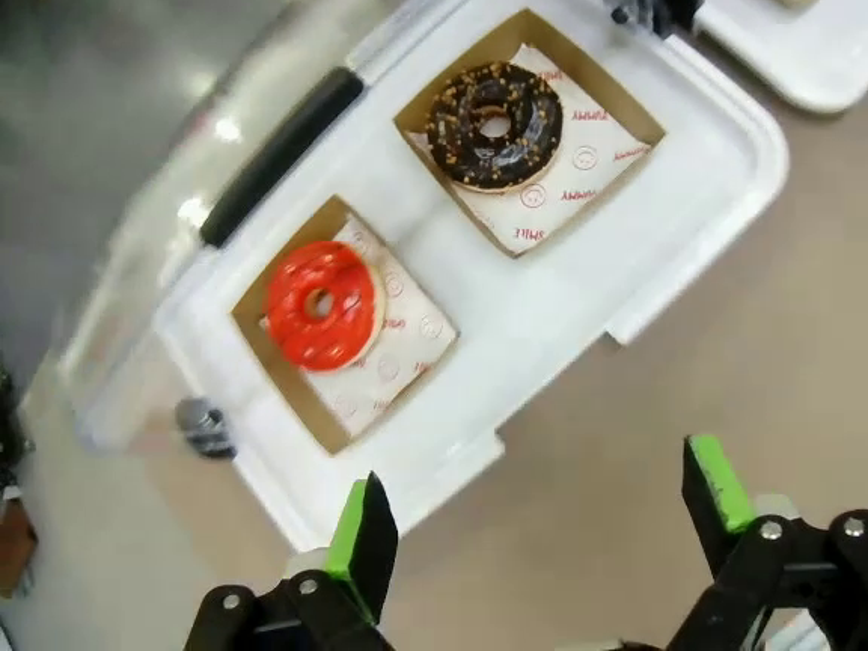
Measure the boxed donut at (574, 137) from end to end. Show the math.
Physical span ≈ 13.6 cm
Opposite edges: (453, 197), (600, 67)
Apparent span = sqrt((600 - 453)^2 + (197 - 67)^2) = 196 px
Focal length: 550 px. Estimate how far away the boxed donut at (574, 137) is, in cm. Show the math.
Depth = focal length * physical span / apparent span = 550 * 13.6 / 196 = 38.2 cm
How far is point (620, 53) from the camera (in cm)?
35.1
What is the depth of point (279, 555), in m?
0.399
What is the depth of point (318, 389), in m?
0.390
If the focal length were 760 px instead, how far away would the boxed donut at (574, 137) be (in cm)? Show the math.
Depth = focal length * physical span / apparent span = 760 * 13.6 / 196 = 52.7 cm
